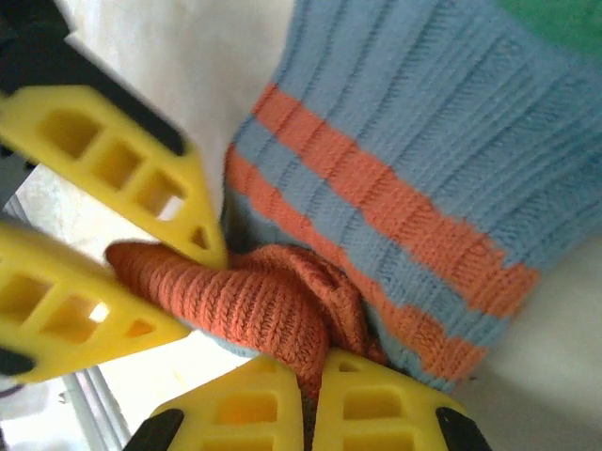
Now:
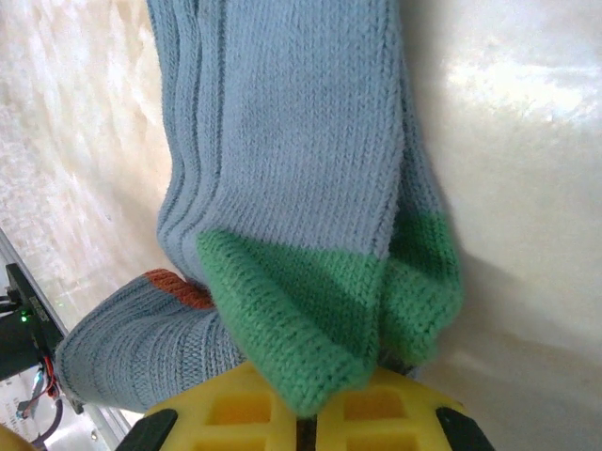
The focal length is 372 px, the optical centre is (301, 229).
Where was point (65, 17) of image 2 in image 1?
out of view
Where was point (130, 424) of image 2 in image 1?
[103, 376]
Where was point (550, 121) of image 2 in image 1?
out of view
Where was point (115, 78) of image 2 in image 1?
out of view
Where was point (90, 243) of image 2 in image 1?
hidden
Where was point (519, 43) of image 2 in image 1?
out of view
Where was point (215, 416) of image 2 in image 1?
on the gripper
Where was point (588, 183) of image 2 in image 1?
out of view
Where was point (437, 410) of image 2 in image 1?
on the gripper
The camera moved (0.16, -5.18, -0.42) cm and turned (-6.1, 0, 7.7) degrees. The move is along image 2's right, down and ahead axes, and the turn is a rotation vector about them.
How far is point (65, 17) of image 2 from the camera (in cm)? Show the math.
Same point in image 1: out of view, so can't triangulate
Depth by eye ~ 16.5 cm
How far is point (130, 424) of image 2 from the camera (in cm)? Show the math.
Same point in image 1: (103, 376)
Lens distortion: small
With the camera's turn undone = (103, 376) rotated by (6.1, 0, -7.7) degrees = (129, 356)
Shift in y = 356 - 424 = -68 px
Pixels from centre = 356 - 229 = 127 px
Depth = (focal length * move down - pixels from centre * move ahead) / shift = (372 * (-5.18) - 127 * (-0.42)) / (-68) = (-1926.96 - (-53.34)) / (-68) = -1873.62 / (-68) = 27.6 cm
